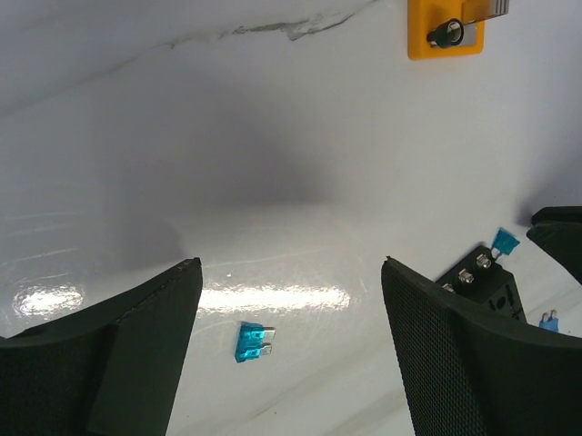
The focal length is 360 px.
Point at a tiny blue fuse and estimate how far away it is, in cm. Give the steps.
Position in the image: (251, 345)
Opposite edges: (252, 359), (258, 324)
Size in the image = √((258 - 252)² + (359 - 324)²) = 36 px
True size ≈ 1.9 cm
Distance = focal length × true size / size in the image = 360 × 1.9 / 36 = 19.0 cm
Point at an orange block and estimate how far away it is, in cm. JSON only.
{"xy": [427, 14], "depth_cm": 16.0}
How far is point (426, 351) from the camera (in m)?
0.100
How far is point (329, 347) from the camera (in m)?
0.203
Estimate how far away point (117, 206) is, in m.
0.143
